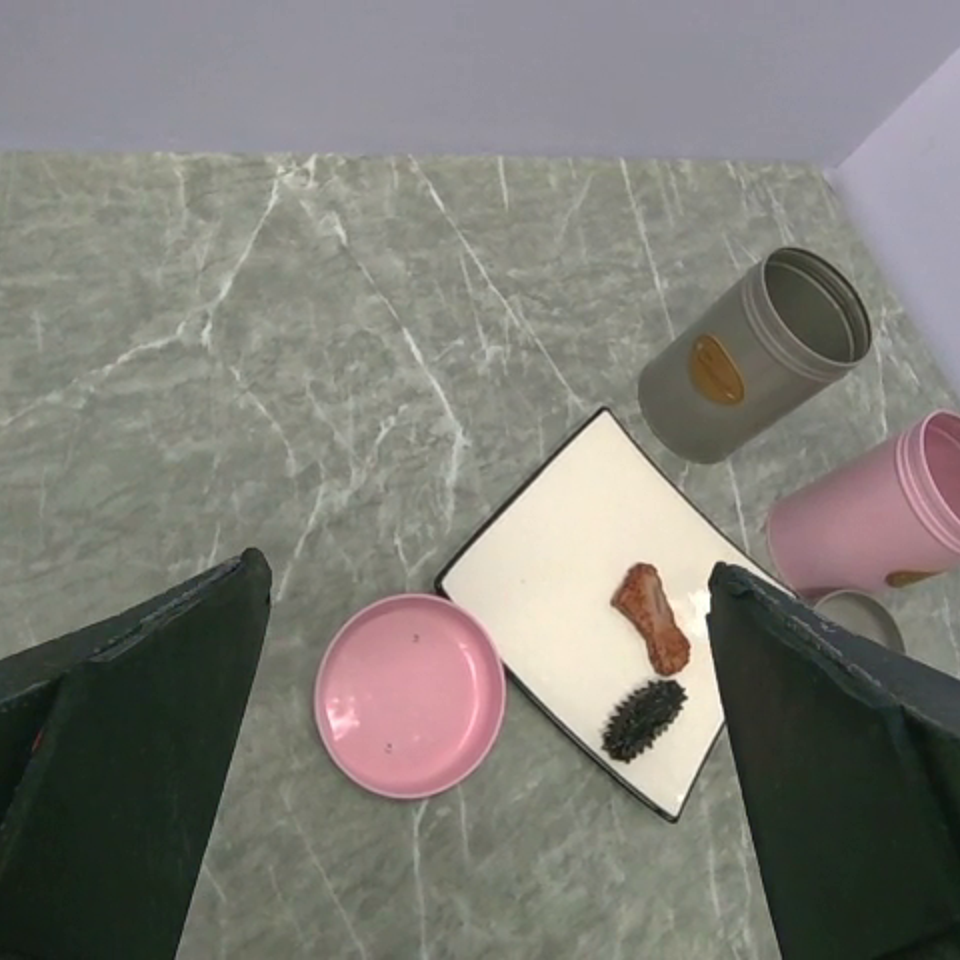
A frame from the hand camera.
How far does the arm still need to advance before the fingertips are even with the pink lid near (411,685) (mm)?
122 millimetres
Still short of the grey cup after the jaws advance 200 millimetres straight ahead? Return a boolean.
true
left or right for the grey cup
right
what sideways move puts the gripper in line with the pink lid near (411,685) (mm)?
59 millimetres to the left
